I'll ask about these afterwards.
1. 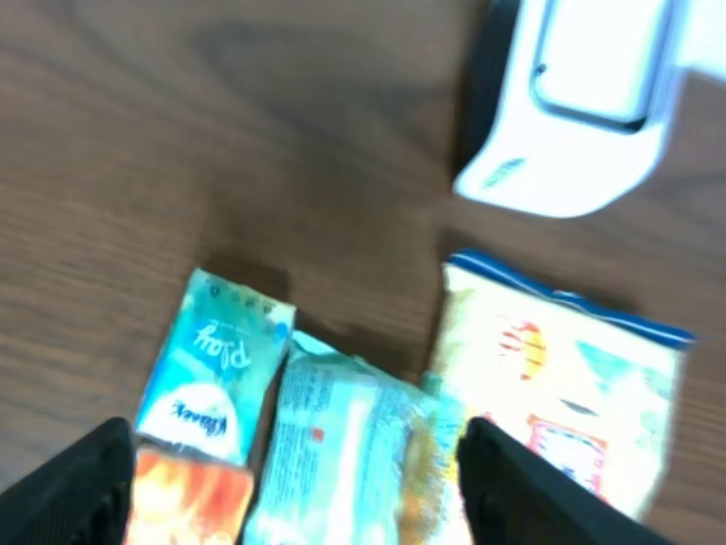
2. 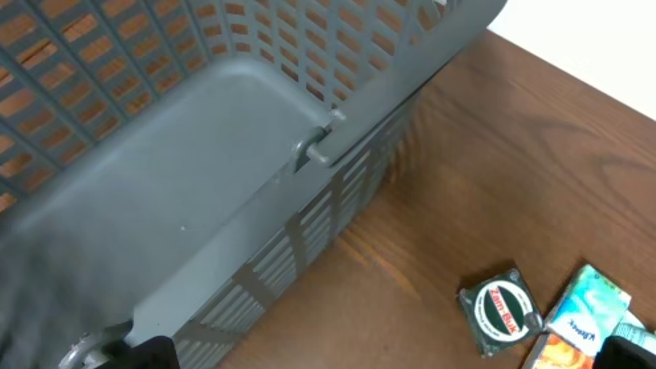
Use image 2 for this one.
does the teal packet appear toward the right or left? right
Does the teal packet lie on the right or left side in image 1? left
